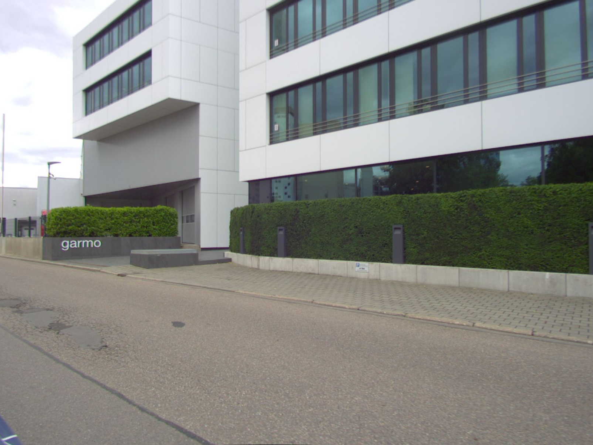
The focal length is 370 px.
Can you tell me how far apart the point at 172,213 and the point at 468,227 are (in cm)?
1566

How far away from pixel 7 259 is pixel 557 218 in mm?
24394

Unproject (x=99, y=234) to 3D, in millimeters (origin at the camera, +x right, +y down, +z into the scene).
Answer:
(-9954, 601, 18129)

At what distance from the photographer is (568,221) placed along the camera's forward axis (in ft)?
25.5

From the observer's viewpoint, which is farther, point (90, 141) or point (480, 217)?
point (90, 141)

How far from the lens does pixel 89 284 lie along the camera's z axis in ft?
33.0

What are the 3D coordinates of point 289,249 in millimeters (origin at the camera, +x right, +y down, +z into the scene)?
(-246, 840, 12137)

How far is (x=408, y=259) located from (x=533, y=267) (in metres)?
2.65

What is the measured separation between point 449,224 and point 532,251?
68.1 inches

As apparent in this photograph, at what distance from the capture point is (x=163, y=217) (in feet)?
64.6

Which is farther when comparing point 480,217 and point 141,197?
point 141,197

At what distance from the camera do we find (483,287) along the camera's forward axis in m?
8.66

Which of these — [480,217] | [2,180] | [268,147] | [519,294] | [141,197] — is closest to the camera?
[519,294]

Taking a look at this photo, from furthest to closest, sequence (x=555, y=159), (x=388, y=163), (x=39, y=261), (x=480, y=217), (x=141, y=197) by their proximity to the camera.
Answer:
1. (x=141, y=197)
2. (x=555, y=159)
3. (x=39, y=261)
4. (x=388, y=163)
5. (x=480, y=217)

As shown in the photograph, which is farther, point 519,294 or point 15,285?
point 15,285

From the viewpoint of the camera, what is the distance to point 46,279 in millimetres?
11094

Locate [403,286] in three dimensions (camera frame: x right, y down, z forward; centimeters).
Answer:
(256, 148, 909)

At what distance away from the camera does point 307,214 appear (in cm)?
1176

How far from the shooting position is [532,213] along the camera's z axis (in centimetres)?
814

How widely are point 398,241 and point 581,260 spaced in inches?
146

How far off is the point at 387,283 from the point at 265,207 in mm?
5236

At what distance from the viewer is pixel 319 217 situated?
11455mm

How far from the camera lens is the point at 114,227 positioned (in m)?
18.5
